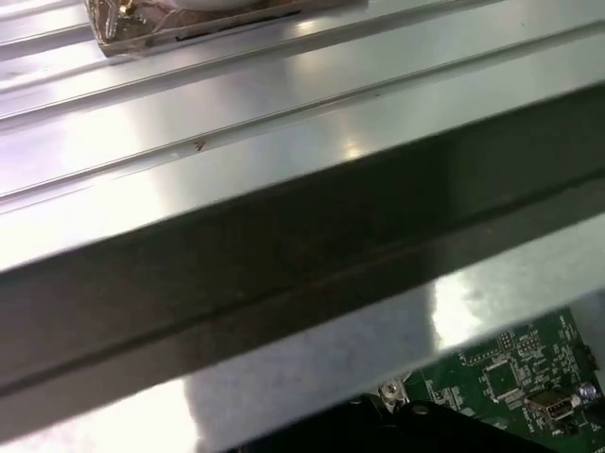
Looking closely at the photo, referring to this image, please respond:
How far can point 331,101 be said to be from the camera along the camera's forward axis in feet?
0.739

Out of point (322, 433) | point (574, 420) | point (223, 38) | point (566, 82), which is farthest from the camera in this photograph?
point (566, 82)

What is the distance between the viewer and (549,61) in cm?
24.7

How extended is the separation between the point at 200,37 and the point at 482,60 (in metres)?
0.178

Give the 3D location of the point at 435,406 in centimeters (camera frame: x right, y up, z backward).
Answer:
(3.9, -5.1, -10.8)

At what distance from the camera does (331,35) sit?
0.227 meters

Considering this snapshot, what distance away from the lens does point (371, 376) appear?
4.58 inches

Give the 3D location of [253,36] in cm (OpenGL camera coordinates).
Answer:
(-2.9, 11.5, -21.9)

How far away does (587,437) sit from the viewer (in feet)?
0.630

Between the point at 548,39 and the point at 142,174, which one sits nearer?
the point at 142,174

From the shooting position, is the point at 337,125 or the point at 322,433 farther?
the point at 337,125

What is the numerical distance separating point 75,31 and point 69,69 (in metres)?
0.022

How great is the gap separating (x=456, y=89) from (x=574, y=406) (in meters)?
0.187

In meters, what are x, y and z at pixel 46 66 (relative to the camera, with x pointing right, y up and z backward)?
(-0.140, 0.090, -0.202)

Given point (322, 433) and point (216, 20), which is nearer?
point (322, 433)

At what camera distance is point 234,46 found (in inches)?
8.56

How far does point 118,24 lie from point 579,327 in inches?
12.21

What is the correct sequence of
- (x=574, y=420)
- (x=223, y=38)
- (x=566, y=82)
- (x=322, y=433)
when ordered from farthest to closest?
1. (x=566, y=82)
2. (x=223, y=38)
3. (x=574, y=420)
4. (x=322, y=433)

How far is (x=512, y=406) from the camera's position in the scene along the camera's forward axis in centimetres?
18.9

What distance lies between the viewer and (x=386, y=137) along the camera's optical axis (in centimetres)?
22.6

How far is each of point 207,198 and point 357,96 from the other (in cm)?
11.0

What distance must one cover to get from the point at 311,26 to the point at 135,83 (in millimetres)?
108

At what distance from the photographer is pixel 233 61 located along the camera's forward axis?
0.217 m
